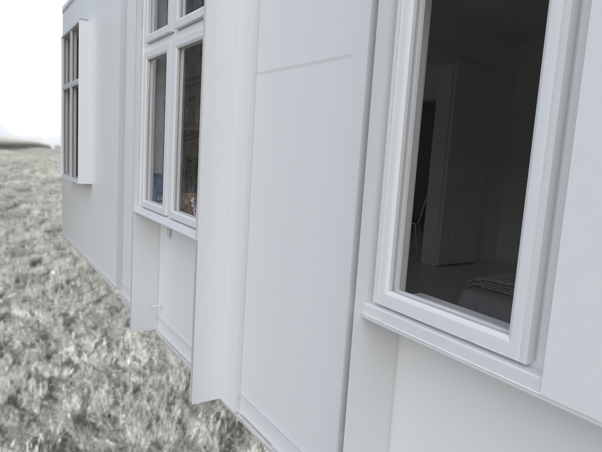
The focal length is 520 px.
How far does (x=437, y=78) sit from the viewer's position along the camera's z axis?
769 cm

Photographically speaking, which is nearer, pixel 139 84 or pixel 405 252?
pixel 405 252

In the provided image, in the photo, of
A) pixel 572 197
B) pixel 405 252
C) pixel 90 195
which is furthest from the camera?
pixel 90 195

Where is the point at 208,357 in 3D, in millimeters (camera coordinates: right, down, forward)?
(-443, 638, 2495)

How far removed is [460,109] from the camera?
5.93 meters

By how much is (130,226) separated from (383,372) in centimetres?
292

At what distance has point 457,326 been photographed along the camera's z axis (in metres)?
1.18

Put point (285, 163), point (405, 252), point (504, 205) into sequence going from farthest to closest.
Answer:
point (504, 205)
point (285, 163)
point (405, 252)

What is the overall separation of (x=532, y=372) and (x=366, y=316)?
19.3 inches

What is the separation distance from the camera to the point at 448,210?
6069mm

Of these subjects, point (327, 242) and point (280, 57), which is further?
point (280, 57)

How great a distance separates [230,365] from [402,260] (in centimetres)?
128

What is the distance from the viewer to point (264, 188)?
7.22 ft

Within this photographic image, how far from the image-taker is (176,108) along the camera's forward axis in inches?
107

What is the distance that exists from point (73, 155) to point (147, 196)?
274 centimetres

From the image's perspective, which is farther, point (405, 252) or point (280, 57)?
point (280, 57)

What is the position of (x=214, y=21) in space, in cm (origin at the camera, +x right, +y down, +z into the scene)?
(-38, -88, 227)

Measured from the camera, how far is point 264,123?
2.18 meters

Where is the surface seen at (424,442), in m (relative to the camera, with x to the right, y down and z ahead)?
(0.34, 0.61, 1.46)

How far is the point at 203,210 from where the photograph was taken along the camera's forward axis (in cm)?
237

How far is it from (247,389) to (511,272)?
461 cm

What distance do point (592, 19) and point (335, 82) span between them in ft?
3.15

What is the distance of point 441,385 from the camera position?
140 centimetres
